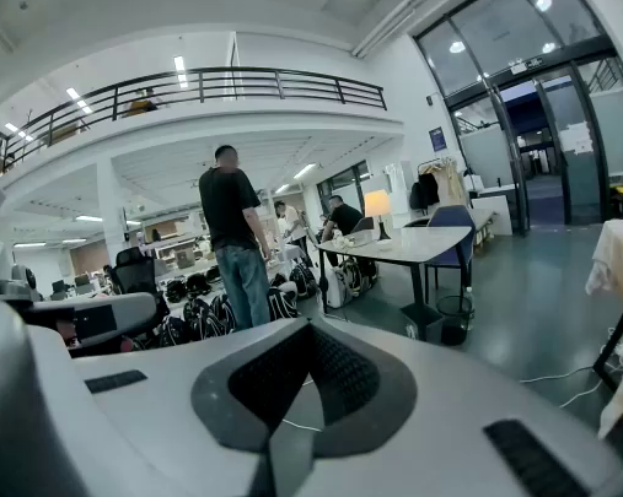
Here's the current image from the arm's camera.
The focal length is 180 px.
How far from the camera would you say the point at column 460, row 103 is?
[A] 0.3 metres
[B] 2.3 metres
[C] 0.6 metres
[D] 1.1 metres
[B]
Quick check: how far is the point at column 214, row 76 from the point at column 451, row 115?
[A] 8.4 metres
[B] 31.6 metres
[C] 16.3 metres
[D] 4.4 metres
[D]
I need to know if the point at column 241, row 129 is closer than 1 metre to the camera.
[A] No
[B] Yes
[A]
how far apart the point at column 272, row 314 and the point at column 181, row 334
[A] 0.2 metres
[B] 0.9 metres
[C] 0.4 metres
[B]
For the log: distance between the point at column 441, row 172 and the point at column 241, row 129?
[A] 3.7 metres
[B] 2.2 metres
[A]
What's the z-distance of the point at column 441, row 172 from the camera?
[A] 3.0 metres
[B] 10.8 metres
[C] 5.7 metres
[A]
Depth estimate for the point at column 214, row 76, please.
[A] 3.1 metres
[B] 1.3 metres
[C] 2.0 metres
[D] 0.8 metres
[C]
